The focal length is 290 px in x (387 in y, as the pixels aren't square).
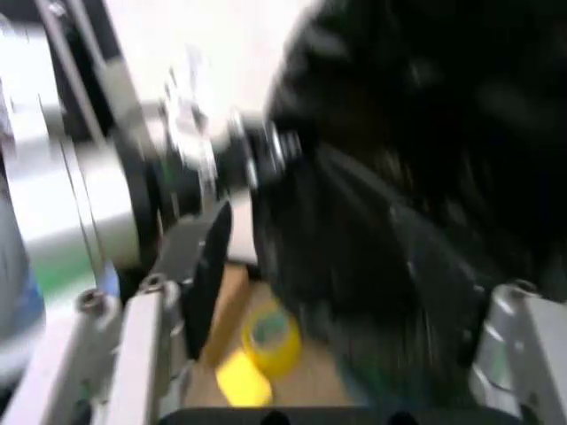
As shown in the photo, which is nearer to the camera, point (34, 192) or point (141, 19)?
point (34, 192)

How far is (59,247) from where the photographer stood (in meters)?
0.171

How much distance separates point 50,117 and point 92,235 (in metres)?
0.066

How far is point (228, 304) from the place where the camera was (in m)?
0.676

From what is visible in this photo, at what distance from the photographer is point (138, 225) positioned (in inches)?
7.70

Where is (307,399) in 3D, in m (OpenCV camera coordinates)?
(0.053, 0.259, 0.532)

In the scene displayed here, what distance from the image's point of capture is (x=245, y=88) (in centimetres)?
57.7

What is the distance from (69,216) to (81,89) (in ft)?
3.551

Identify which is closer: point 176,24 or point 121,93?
point 176,24

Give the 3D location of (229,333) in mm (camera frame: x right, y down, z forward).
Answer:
(-115, 209, 673)

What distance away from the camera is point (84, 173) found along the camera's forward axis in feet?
0.610

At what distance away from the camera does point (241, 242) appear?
775 millimetres

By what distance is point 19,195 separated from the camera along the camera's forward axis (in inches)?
6.64

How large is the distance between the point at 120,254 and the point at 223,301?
0.510m

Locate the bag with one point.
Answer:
[425, 178]

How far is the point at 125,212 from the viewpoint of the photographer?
190 mm

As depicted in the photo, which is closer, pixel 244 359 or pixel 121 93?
pixel 244 359

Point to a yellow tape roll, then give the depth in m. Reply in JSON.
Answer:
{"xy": [270, 334], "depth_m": 0.639}

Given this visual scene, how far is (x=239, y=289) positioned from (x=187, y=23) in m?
0.458
